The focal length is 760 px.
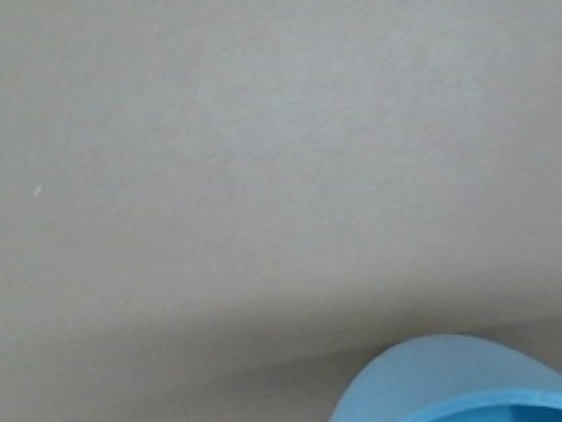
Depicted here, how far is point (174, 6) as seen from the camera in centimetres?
23.3

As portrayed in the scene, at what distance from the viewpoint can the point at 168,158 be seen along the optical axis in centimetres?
23.6

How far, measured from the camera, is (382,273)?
0.754 ft

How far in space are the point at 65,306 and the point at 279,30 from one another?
0.355 ft

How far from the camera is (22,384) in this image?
9.63 inches

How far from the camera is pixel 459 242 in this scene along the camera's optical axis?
227 mm

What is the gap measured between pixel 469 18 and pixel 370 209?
64 mm

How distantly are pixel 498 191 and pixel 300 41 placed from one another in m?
0.07

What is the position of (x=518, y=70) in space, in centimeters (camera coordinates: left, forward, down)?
(-7.1, 22.2, -4.2)

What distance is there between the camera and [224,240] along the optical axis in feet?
0.77

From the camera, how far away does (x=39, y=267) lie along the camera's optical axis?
24.2cm

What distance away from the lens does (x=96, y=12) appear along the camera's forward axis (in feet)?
0.77

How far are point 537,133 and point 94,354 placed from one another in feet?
0.50

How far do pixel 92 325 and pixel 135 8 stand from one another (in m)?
0.10

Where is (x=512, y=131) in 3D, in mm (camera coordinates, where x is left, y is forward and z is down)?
(-70, 223, -24)

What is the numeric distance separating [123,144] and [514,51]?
0.12 m

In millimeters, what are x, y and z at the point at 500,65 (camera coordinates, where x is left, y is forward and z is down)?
(-66, 223, -44)

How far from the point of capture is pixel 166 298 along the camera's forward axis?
0.780 feet
